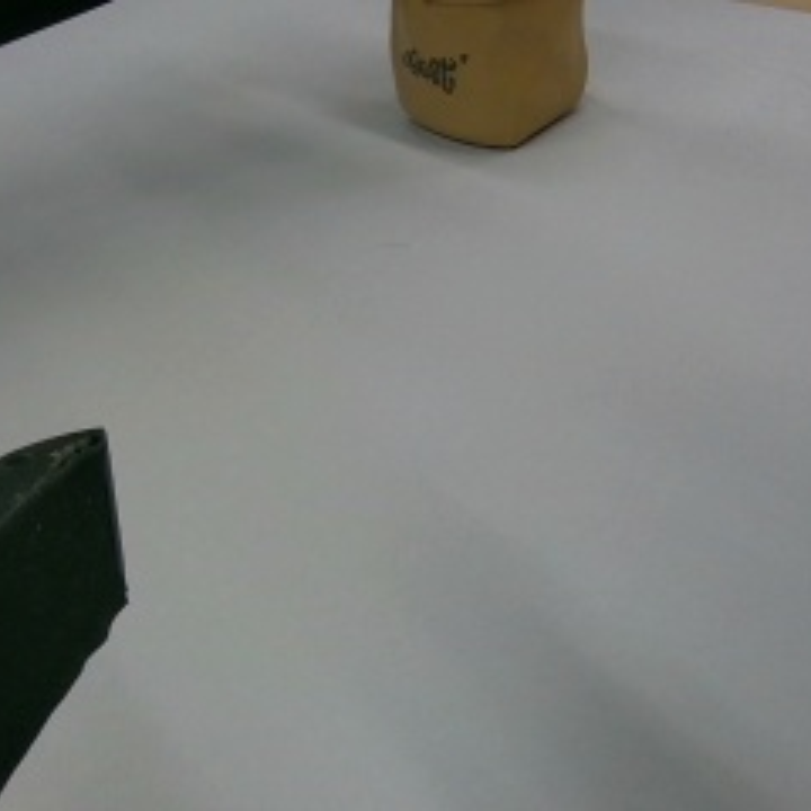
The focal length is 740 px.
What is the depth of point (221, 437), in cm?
21.6
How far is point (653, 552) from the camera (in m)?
0.166
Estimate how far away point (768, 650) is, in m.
0.146
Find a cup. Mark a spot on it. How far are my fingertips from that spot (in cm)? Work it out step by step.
Where the fingertips would meet: at (465, 447), depth ~ 11.2 cm
Cup: at (488, 65), depth ~ 28.0 cm
Forward = object depth - fingertip depth = 28.0 - 11.2 = 16.8 cm
Right of the fingertips ~ 2.2 cm
Down from the fingertips ~ -13.6 cm
Straight-line distance = sqrt(forward**2 + right**2 + down**2) = sqrt(16.8**2 + 2.2**2 + (-13.6)**2) = 21.7 cm
